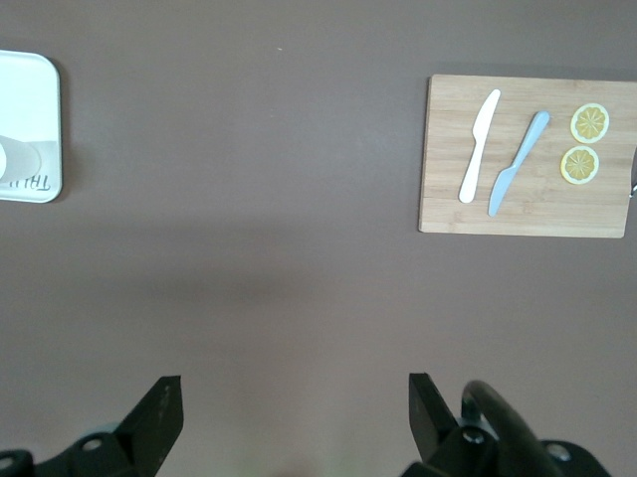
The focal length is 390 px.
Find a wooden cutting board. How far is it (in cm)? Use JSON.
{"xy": [542, 204], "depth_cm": 60.7}
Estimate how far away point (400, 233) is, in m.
0.623
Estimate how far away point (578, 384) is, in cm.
67.1
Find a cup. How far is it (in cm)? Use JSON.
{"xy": [21, 161], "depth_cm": 58.6}
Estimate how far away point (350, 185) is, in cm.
61.0
